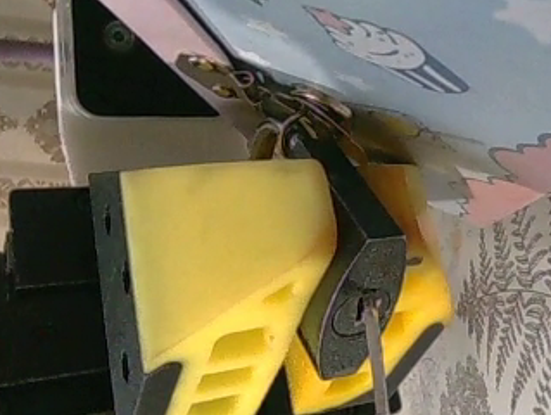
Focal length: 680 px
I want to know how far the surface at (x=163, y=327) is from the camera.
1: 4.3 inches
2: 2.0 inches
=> 1: 4.3 inches
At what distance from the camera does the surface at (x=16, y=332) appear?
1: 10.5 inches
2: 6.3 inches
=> 2: 6.3 inches
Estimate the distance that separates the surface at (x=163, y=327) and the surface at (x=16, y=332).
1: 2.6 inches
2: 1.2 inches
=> 1: 2.6 inches
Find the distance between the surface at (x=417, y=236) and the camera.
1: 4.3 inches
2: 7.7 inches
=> 1: 4.3 inches
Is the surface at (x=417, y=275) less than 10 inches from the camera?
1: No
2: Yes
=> 2: Yes
